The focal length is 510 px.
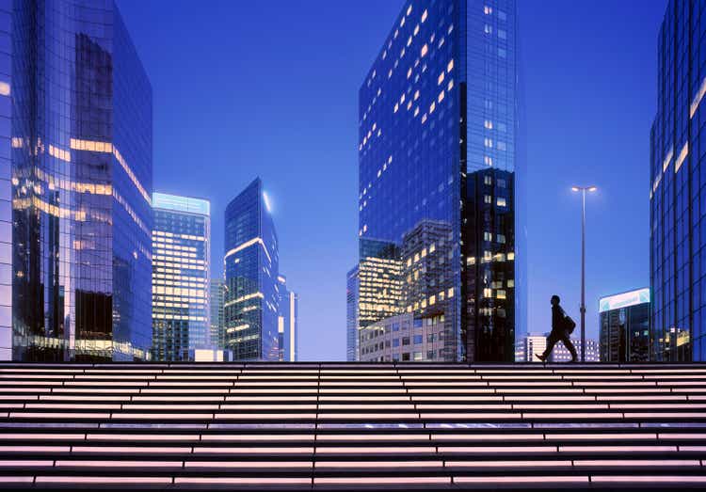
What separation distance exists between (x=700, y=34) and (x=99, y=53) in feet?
228

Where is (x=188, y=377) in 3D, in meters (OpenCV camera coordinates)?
(-4.19, 3.36, 13.05)

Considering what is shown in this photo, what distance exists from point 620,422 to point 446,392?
3.64m

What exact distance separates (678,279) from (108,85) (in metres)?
70.9

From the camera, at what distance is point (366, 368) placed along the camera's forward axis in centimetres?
1409

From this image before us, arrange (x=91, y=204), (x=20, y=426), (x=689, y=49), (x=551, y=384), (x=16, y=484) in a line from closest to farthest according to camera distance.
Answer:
1. (x=16, y=484)
2. (x=20, y=426)
3. (x=551, y=384)
4. (x=689, y=49)
5. (x=91, y=204)

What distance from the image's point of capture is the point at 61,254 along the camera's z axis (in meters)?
62.4

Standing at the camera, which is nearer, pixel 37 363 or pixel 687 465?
pixel 687 465

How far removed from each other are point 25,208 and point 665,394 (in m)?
53.4

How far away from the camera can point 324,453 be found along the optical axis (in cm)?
912

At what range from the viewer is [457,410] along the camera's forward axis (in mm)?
10977

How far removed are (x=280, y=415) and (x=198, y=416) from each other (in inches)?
65.5

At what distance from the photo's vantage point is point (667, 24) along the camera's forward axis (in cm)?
3878

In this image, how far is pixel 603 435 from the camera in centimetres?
988

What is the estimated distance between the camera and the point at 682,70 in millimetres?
33719

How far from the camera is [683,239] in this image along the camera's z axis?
3322 cm

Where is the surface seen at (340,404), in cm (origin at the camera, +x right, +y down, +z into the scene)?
(-28, 349, 1130)

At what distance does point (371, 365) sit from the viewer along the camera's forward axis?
46.8ft

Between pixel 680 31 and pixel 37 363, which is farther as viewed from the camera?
pixel 680 31

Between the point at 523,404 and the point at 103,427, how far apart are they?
8.72m

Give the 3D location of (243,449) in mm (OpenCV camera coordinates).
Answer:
(-1992, 3692, 9297)

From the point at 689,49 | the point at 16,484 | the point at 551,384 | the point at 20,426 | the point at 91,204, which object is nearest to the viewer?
the point at 16,484

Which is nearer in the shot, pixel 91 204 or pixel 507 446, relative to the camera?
pixel 507 446
